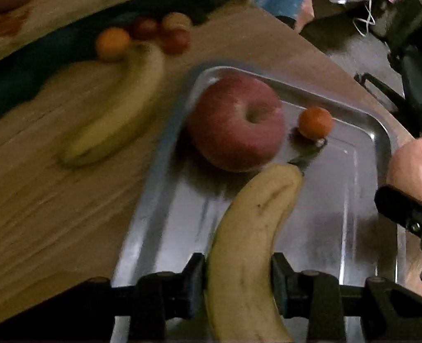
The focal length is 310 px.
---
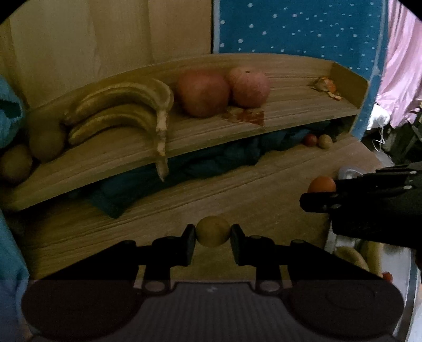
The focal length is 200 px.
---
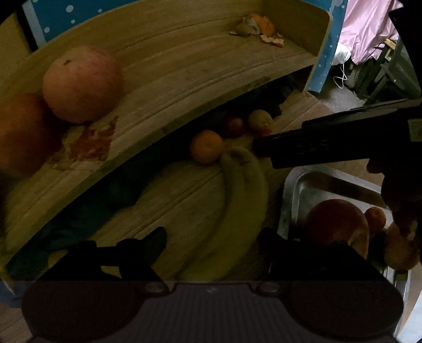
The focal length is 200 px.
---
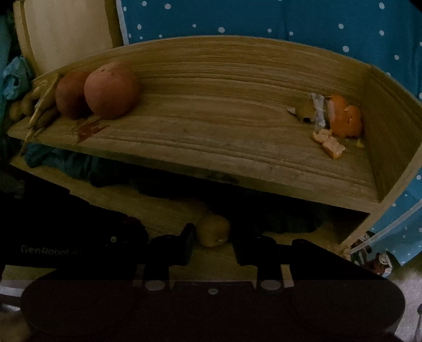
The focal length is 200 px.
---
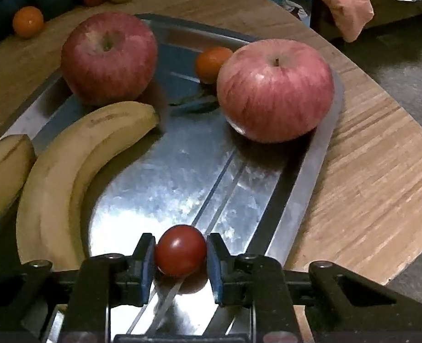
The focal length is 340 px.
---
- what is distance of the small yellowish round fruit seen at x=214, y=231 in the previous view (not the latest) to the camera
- 5.8 inches
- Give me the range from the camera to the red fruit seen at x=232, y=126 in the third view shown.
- 7.9 inches
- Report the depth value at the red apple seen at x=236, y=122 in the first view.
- 7.7 inches
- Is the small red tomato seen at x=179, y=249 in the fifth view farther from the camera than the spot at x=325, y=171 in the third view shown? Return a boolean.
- false
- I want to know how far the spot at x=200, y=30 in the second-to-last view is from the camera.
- 6.3 inches
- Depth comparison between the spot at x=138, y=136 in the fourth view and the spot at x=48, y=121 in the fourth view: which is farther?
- the spot at x=48, y=121 in the fourth view
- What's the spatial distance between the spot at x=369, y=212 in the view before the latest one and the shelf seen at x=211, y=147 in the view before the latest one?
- 5.2 inches
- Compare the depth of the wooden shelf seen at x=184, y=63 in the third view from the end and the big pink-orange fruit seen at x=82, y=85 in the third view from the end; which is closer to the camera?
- the big pink-orange fruit
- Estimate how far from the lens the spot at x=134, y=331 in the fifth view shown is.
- 6.2 inches
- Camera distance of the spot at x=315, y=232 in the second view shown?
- 8.8 inches
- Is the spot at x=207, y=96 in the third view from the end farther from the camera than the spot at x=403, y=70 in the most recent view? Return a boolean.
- false
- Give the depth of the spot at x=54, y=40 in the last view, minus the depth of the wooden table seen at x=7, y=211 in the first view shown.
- 4.0 inches
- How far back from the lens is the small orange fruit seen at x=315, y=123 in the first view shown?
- 9.5 inches
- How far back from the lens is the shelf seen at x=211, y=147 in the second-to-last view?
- 5.8 inches
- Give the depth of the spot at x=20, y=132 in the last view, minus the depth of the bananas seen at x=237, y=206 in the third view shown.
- 2.7 inches
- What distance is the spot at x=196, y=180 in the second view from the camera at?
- 10.8 inches
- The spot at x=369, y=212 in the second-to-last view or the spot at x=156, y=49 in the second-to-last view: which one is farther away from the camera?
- the spot at x=156, y=49 in the second-to-last view
